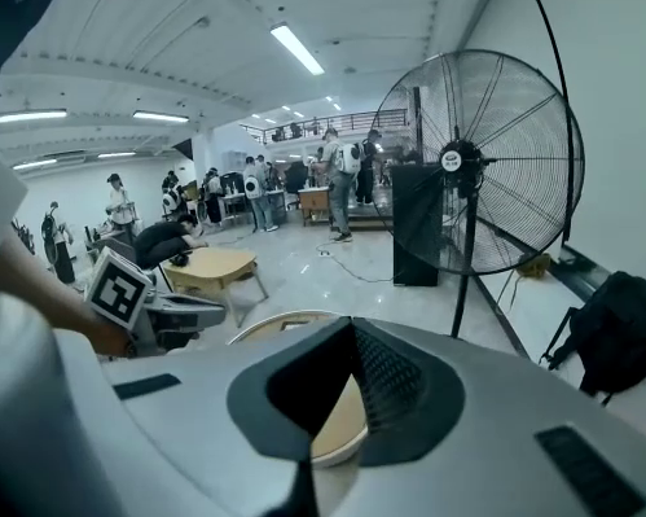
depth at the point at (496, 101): 33.0 centimetres
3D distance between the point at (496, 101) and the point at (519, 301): 112.7 centimetres
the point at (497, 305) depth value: 112.6 centimetres
